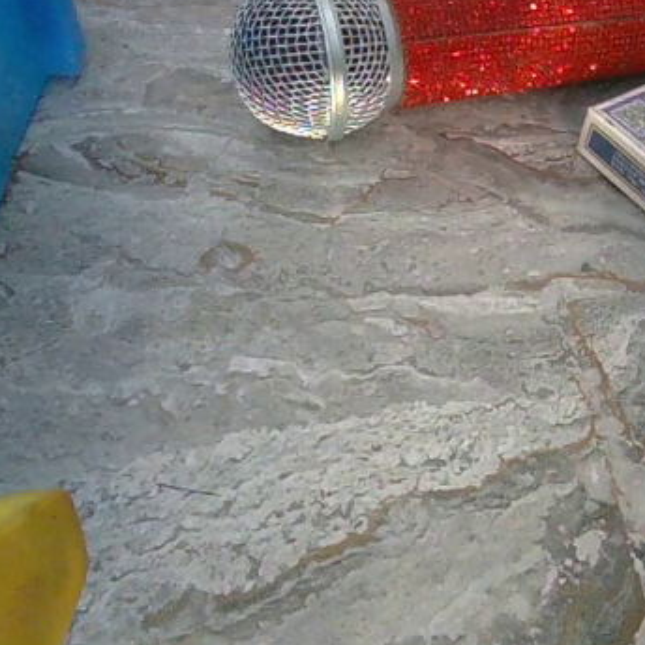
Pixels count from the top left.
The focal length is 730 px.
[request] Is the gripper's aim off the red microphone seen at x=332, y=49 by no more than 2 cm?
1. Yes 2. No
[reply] 2
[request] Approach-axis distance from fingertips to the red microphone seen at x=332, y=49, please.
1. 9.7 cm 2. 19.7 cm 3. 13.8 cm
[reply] 3
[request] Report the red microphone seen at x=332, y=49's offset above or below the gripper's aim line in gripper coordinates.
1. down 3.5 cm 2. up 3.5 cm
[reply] 2
